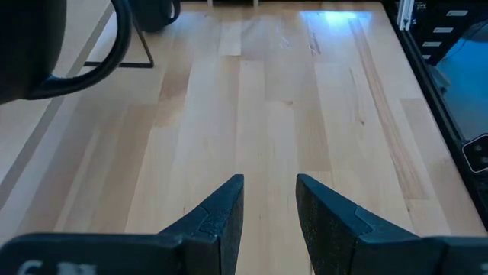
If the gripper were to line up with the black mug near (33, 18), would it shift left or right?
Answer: Left
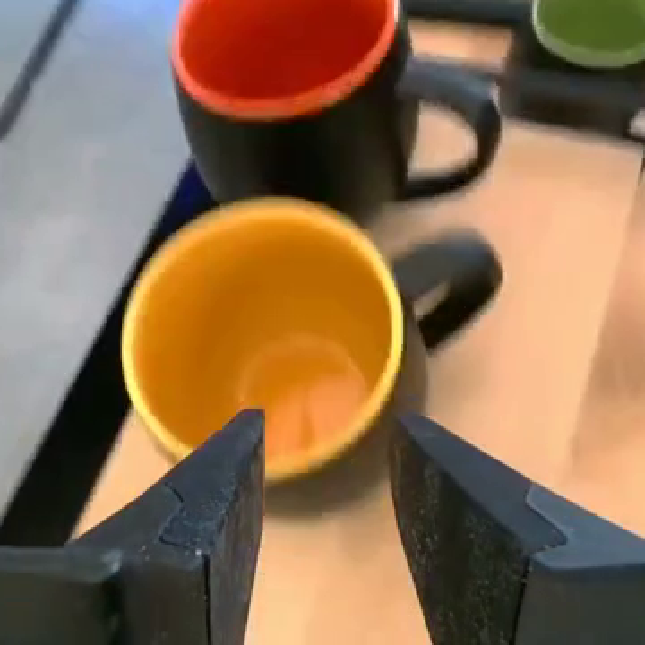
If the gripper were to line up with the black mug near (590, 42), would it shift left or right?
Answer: Right
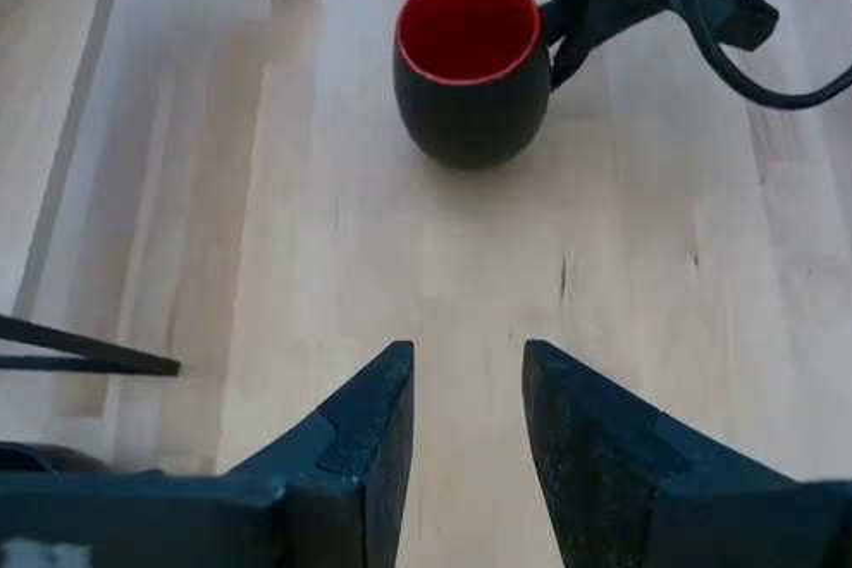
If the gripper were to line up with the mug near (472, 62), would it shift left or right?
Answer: Right
